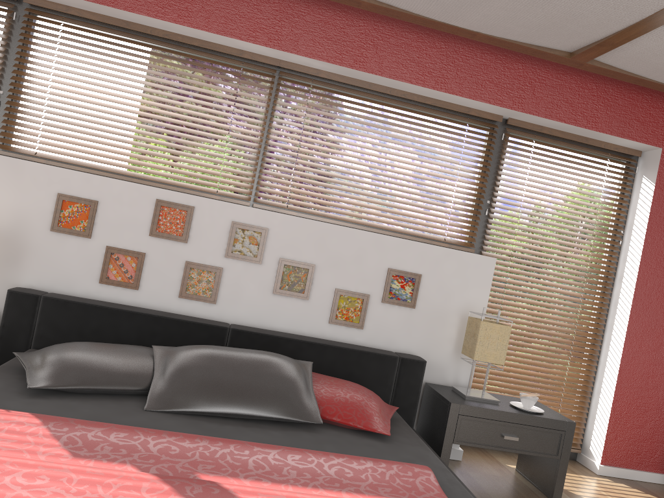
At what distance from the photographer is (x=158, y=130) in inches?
130

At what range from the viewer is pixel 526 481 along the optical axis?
10.6 feet

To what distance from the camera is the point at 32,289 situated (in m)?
2.85

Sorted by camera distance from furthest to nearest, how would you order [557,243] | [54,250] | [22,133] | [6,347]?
[557,243] > [22,133] > [54,250] > [6,347]

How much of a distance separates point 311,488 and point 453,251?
1907 mm

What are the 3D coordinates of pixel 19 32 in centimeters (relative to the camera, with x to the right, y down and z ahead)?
(-174, -120, 320)

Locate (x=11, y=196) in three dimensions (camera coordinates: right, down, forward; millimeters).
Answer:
(-1633, -269, 2928)

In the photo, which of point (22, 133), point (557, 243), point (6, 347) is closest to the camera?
point (6, 347)

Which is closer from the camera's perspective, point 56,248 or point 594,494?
point 56,248

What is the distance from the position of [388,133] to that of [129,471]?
2544mm

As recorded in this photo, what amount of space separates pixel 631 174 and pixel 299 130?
7.35ft

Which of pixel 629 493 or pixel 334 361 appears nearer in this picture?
pixel 334 361

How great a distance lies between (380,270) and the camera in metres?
3.26

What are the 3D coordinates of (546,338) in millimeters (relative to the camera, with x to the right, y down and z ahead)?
(1394, 580, 3742)

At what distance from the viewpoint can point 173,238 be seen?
3.06 m

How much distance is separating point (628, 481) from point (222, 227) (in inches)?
116

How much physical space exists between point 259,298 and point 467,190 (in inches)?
59.8

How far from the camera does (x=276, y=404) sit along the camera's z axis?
2348mm

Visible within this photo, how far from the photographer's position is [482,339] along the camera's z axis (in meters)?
3.05

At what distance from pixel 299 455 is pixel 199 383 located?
582 millimetres

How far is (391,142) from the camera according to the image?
11.6 feet

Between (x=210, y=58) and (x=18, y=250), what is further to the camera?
(x=210, y=58)

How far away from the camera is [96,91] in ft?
10.6
